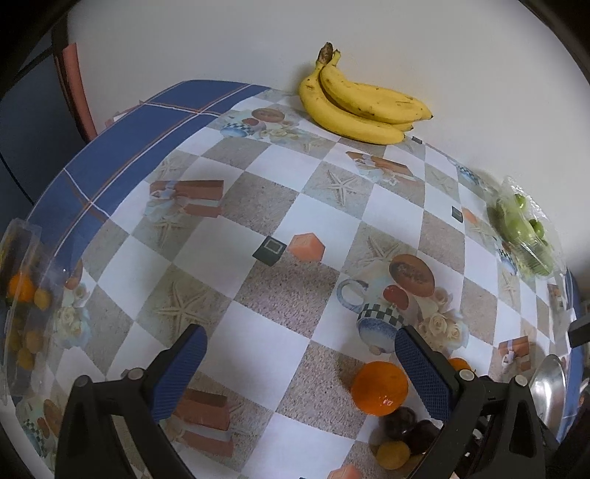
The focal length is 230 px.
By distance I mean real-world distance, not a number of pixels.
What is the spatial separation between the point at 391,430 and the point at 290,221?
19.6cm

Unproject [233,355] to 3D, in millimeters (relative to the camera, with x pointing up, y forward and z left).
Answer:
(-70, 150, 47)

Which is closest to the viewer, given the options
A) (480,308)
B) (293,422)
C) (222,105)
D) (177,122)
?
(293,422)

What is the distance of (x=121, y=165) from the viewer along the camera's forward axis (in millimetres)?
225

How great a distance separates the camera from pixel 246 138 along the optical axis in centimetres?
25.9

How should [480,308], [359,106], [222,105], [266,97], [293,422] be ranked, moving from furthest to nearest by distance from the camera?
[266,97] > [222,105] > [359,106] > [480,308] > [293,422]

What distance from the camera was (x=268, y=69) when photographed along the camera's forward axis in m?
0.328

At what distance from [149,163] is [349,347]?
0.311 m

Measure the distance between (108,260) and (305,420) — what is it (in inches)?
8.96

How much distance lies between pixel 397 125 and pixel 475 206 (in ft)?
0.574

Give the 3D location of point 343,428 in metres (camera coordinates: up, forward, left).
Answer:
(-0.126, 0.132, -0.033)

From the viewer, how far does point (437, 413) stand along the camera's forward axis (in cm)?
6.0

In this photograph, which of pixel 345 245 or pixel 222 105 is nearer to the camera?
pixel 345 245

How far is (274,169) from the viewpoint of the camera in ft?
0.770

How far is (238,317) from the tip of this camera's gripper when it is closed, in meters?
0.057

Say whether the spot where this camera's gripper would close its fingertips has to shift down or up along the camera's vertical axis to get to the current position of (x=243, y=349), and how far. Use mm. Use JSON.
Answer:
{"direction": "down", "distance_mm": 31}

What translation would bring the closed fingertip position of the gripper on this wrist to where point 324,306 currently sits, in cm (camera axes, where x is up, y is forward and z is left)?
(-0.2, 4.4, -2.0)

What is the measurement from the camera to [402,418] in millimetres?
121

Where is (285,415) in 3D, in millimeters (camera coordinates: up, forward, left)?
(-111, 134, 10)

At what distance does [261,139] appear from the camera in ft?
0.857

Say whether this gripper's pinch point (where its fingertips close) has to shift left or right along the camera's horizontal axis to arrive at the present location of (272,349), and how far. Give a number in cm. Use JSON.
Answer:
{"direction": "left", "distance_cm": 1.9}

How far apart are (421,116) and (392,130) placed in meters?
0.058

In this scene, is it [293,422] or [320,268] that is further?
[320,268]

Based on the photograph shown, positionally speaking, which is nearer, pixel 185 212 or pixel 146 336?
pixel 146 336

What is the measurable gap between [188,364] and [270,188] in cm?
18.3

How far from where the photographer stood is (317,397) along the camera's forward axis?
0.467 ft

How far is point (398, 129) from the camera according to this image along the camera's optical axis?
0.282m
